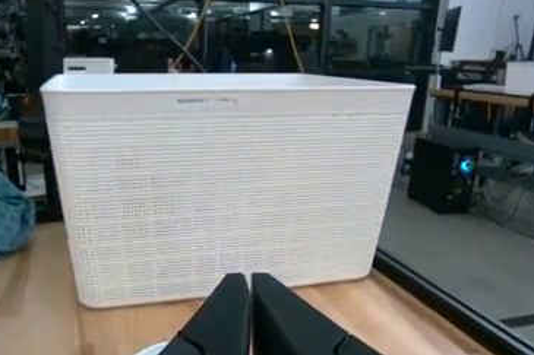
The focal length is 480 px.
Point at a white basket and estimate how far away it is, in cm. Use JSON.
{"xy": [226, 168], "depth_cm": 45.1}
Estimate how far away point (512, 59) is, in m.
3.583
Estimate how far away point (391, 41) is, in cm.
478.1
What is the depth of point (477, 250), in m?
2.935
